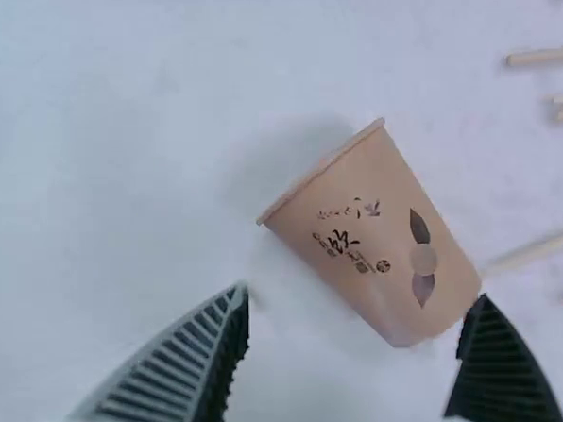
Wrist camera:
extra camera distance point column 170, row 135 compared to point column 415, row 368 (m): 0.039
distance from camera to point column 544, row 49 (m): 0.204
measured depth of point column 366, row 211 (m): 0.171
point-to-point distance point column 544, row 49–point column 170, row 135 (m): 0.211
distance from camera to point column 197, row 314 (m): 0.110
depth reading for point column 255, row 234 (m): 0.262
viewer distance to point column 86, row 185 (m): 0.304
